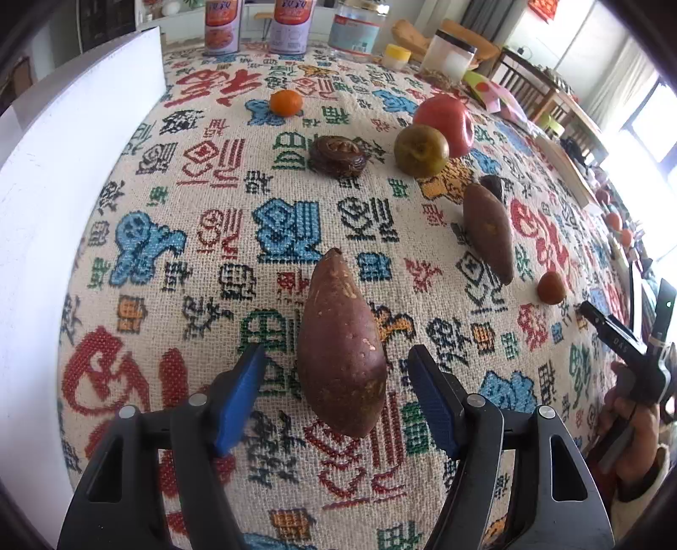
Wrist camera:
> How wide does the hand have to open to take the sweet potato located at (342,358)? Use cm. Just the number.
3.6
> Need depth of the sweet potato located at (342,358) from the camera. Use cm. Just the number.
9.9
